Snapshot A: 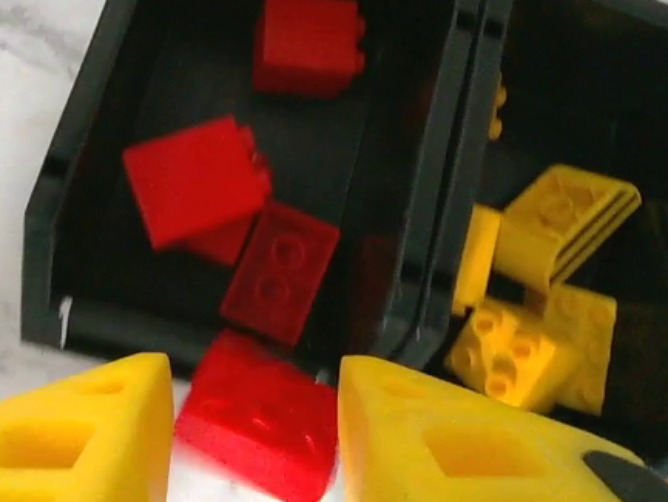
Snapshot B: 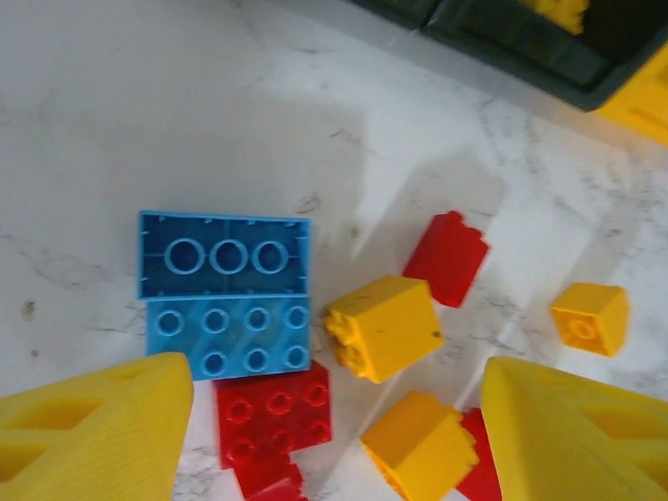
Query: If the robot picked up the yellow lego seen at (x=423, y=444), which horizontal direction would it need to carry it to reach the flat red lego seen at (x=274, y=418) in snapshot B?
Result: left
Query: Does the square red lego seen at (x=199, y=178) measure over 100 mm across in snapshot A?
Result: no
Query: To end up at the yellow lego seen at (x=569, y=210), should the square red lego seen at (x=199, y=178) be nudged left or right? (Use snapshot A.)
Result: right
